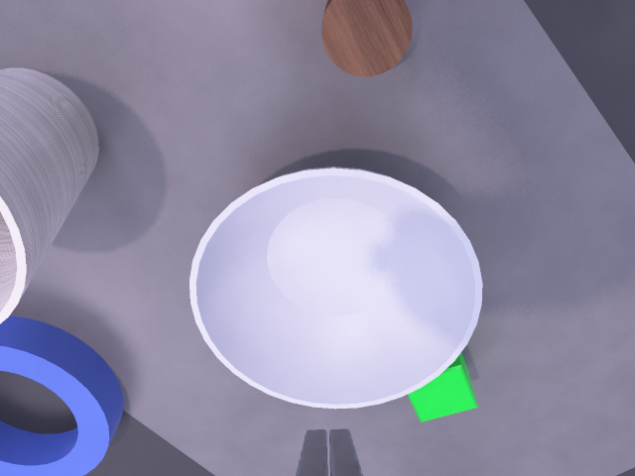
Q1. what depth is the cube seen at (445, 393) at
I need it in inches. Just the number.
A1. 11.5

Q2. Point (304, 317) nearer to the lens than the cylinder seen at (366, 35)?
A2. no

Q3. What's the length of the vector from point (510, 357) to the cylinder seen at (366, 35)? I need it in inches. Just the number.
A3. 7.8

Q4. how far away is the bowl seen at (335, 288) from the camera in this shot
I need it in inches. Just the number.
A4. 11.7

Q5. please estimate depth for point (536, 389)
I need it in inches. Just the number.
A5. 13.0

Q6. Tell me the distance from the camera to point (67, 297). I need it in inches. Just the number.
A6. 12.3

